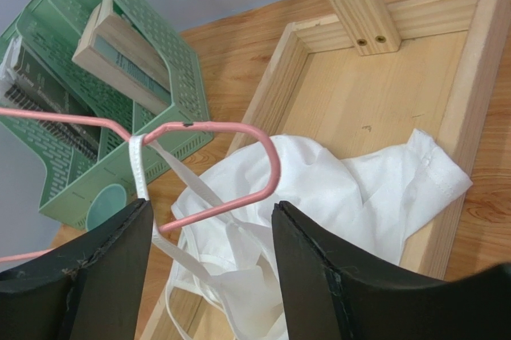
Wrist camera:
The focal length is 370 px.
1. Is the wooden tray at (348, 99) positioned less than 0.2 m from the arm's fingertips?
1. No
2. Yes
1. No
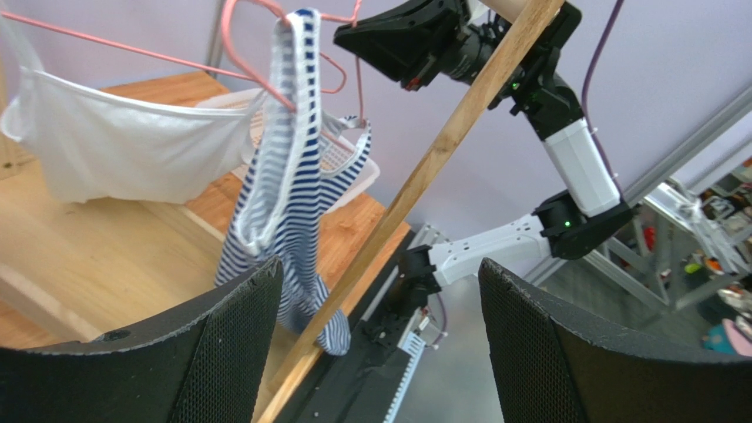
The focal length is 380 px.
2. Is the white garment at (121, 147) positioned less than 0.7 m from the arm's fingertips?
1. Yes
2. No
1. Yes
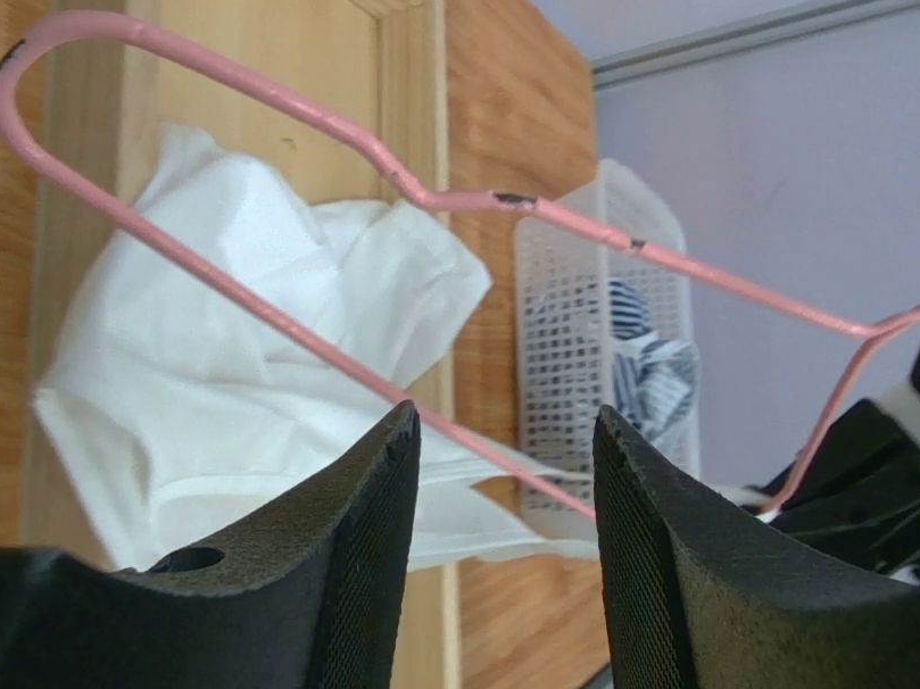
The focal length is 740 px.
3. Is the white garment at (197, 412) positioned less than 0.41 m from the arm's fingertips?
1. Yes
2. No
1. Yes
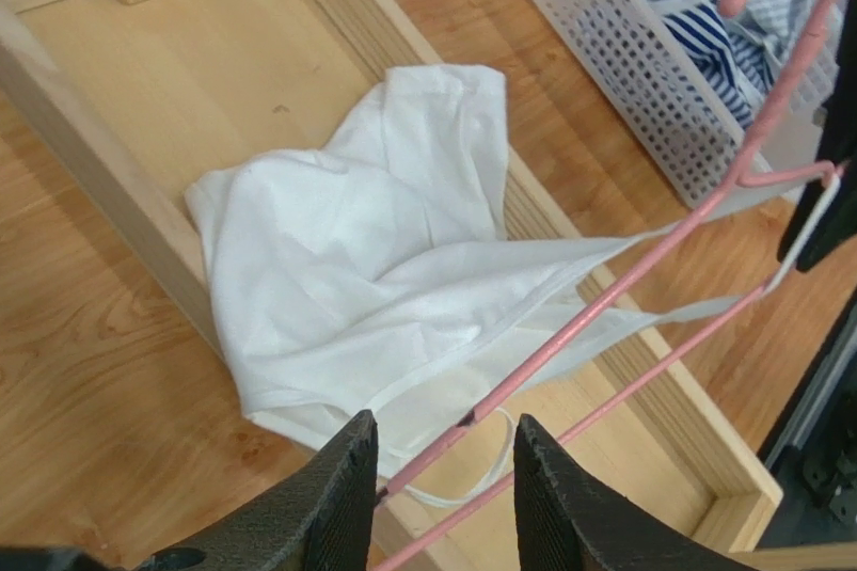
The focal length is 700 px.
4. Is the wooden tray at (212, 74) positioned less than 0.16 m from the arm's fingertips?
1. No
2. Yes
1. No
